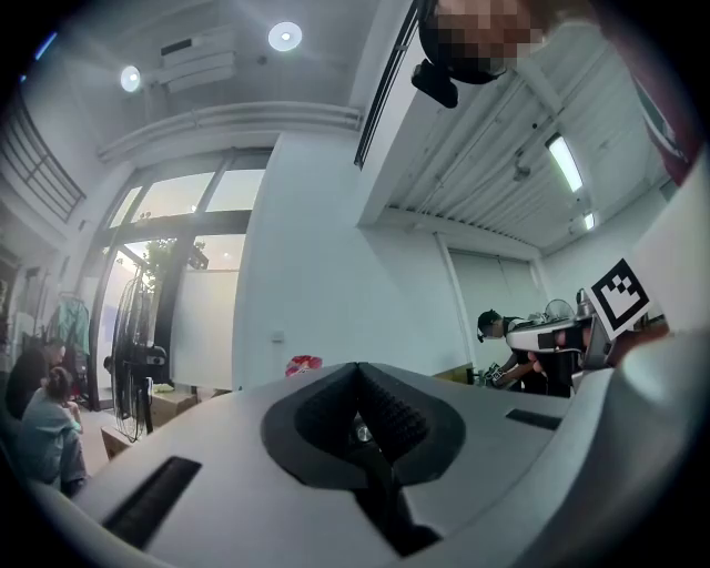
depth at the point at (359, 221) (m): 1.82
distance camera to the point at (411, 264) (m): 1.88
distance from camera to the point at (245, 334) (m): 1.21
the point at (369, 180) camera distance (m): 1.46
nearer the camera, the point at (501, 253) or the point at (252, 344): point at (252, 344)
the point at (252, 344)–the point at (359, 221) distance (m): 1.62
depth of the point at (318, 342) (m): 1.35
